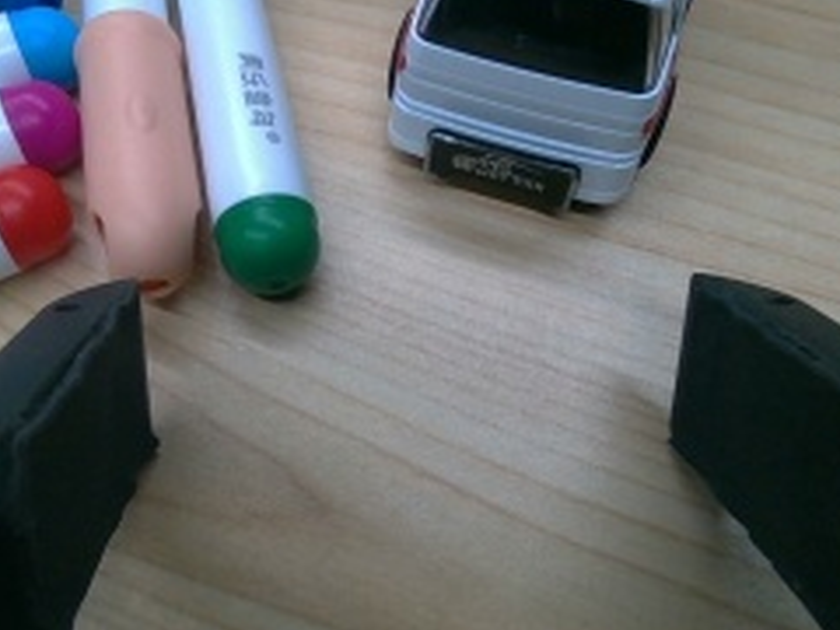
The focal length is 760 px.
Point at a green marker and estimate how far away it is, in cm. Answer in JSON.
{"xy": [267, 236], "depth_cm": 10.3}
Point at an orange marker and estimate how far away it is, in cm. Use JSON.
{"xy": [141, 190], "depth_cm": 10.5}
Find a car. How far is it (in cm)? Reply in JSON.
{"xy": [540, 33], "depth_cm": 10.8}
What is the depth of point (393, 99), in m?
0.119
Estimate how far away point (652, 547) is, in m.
0.099
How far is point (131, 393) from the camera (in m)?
0.084
